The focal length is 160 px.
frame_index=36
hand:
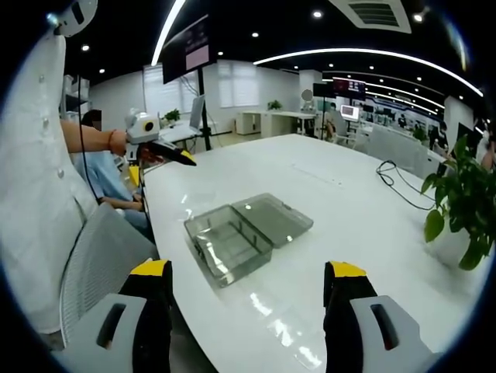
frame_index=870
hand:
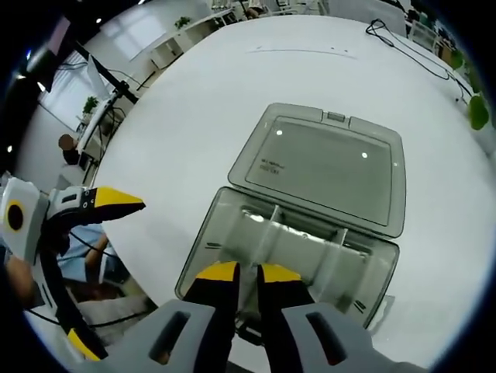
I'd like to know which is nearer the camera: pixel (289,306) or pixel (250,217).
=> It's pixel (289,306).
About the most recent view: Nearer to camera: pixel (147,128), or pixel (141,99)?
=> Pixel (147,128) is nearer.
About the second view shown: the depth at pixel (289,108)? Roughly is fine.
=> It's roughly 170 mm from the lens.
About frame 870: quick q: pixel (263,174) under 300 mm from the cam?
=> Yep.
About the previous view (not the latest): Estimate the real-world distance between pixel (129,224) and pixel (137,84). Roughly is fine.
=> Straight line: 5426 mm.
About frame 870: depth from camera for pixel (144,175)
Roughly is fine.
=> The depth is 268 mm.
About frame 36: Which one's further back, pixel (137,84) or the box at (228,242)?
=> Pixel (137,84), it's more distant.
